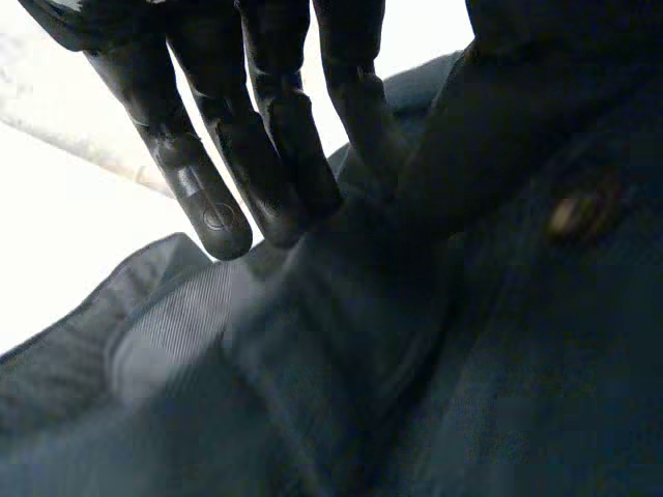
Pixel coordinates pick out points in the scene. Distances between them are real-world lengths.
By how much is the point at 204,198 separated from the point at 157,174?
0.462 metres

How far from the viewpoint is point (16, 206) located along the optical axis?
1.408 ft

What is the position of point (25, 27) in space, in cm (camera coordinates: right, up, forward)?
(-33.3, 24.4, 43.8)

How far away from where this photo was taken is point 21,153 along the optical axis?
461mm

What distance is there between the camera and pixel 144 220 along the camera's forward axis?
0.482 m

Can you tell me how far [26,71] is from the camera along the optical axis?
45.4 centimetres

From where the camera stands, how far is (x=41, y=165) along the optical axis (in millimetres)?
467

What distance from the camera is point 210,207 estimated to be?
12.9 cm

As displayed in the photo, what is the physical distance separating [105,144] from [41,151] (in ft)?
0.222

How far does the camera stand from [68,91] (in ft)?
1.553

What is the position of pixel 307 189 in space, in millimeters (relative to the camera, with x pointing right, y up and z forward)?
(-10, 24, 155)

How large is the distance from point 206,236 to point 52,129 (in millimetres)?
483

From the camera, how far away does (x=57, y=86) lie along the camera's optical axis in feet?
1.537

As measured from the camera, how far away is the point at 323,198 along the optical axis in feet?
0.508

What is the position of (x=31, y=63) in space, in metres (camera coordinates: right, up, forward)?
(-0.338, 0.212, 0.453)
